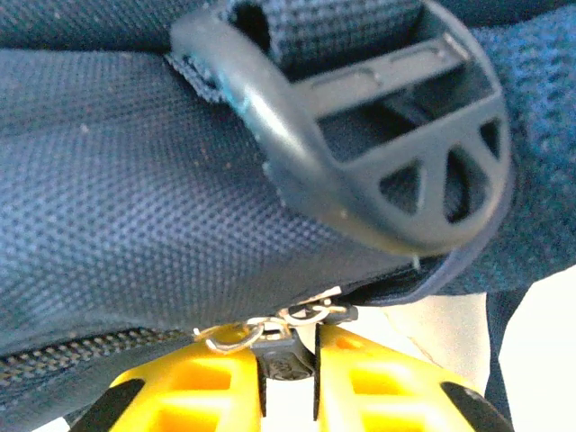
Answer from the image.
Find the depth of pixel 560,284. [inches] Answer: 7.6 inches
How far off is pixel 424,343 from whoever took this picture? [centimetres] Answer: 19.1 centimetres
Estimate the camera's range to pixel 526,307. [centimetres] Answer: 19.0 centimetres
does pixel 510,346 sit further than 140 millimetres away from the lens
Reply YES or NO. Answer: YES
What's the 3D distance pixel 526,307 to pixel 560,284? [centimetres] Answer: 2.4 centimetres
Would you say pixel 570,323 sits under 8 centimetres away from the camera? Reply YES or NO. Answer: NO
